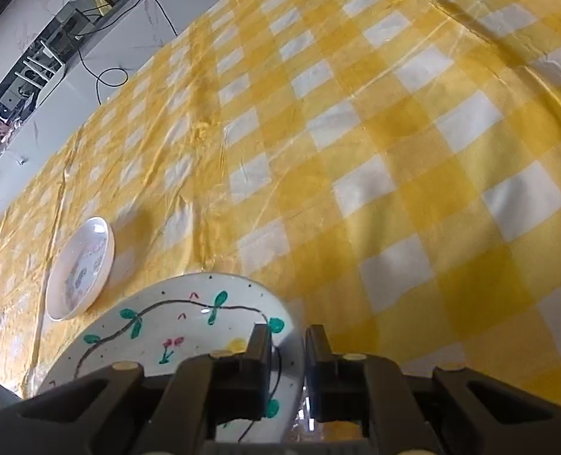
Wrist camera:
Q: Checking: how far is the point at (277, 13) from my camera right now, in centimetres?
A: 39.4cm.
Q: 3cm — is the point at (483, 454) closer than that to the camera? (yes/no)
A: No.
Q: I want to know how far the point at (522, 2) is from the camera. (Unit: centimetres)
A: 21.8cm.
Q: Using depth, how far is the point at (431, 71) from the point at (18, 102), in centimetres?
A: 202.1cm.
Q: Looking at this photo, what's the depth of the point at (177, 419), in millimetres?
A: 68mm.
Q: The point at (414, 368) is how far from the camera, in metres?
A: 0.160m.
